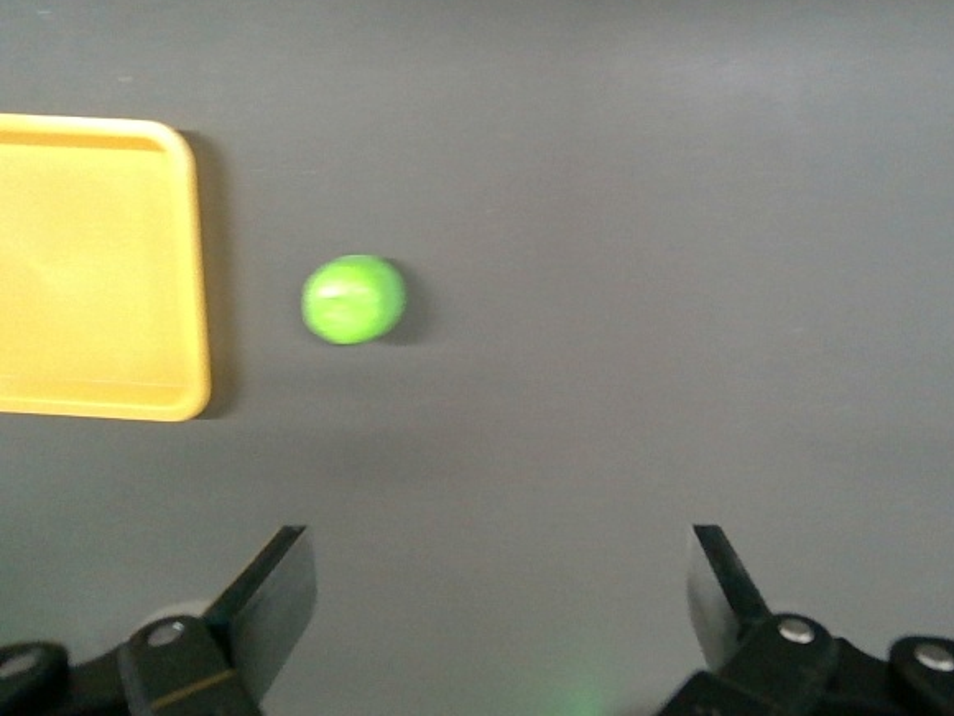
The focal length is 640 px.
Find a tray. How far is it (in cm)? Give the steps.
Pixel: (104, 338)
Endpoints: (105, 120), (105, 415)
Size in the image = 415 - 120 = 295 px
Real size ≈ 26.3 cm
Depth = focal length × real size / size in the image = 640 × 26.3 / 295 = 57.1 cm
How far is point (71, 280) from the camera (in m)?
0.586
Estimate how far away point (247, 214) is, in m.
0.566
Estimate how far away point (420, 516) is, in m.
0.620
